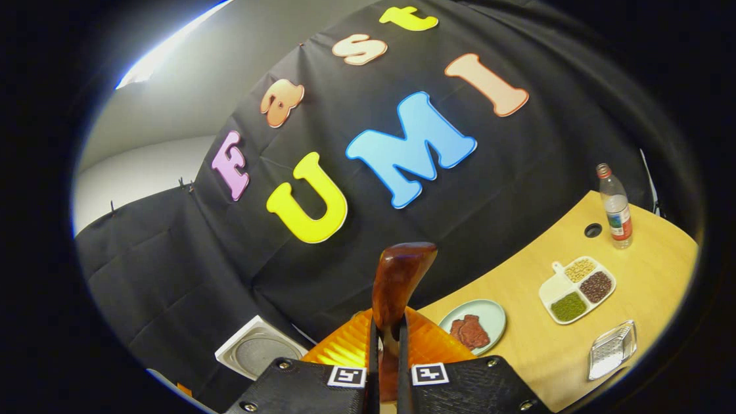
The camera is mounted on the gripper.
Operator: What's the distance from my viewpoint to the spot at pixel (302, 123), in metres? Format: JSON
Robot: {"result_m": 0.780}
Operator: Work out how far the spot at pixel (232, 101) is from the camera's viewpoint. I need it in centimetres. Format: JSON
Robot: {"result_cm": 90.3}
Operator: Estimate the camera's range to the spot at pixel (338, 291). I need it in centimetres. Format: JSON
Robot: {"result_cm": 85.7}
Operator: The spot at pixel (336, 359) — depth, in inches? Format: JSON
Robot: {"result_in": 2.8}
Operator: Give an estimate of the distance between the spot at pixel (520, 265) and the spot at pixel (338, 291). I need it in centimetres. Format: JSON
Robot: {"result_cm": 73.3}
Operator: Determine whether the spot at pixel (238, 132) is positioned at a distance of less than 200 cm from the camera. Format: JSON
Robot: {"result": true}
